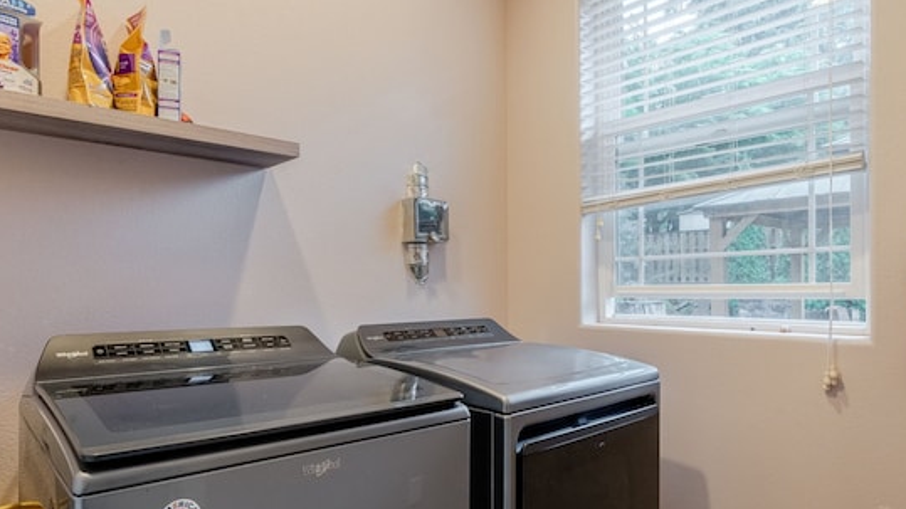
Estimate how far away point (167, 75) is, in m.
1.332
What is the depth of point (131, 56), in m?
1.291
